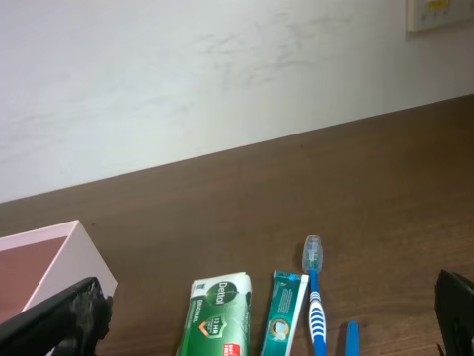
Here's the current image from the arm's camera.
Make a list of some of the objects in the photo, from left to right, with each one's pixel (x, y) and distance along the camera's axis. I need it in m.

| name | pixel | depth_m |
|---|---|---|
| green Dettol packet | [217, 323] | 0.252 |
| green toothpaste tube | [289, 289] | 0.291 |
| blue and white toothbrush | [312, 256] | 0.310 |

